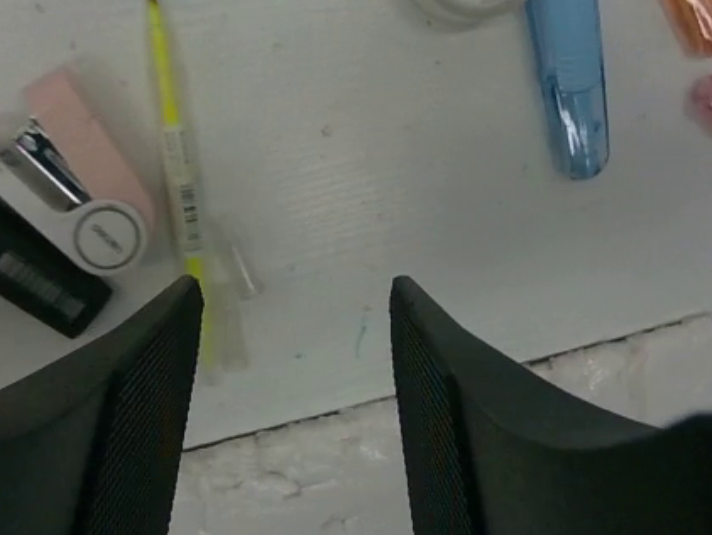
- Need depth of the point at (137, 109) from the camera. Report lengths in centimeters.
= 22.7
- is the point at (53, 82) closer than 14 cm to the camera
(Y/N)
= N
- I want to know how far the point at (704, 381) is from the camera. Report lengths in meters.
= 0.315
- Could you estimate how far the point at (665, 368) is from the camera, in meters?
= 0.309
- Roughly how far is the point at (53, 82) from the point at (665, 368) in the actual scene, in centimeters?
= 28.0
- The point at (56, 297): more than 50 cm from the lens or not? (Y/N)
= N
